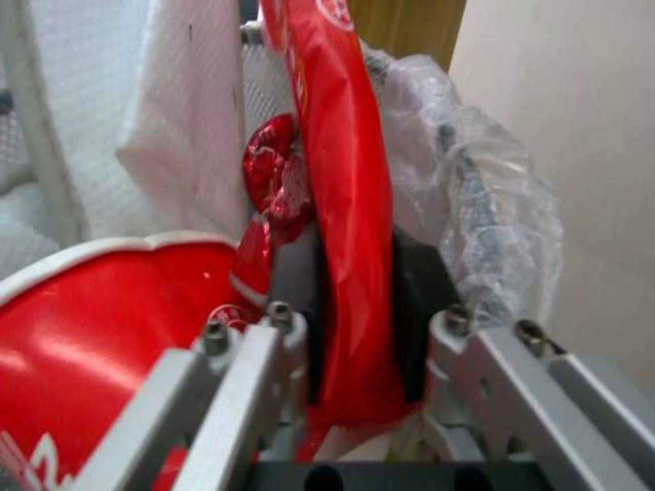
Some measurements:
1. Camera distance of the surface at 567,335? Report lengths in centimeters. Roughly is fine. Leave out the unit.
70
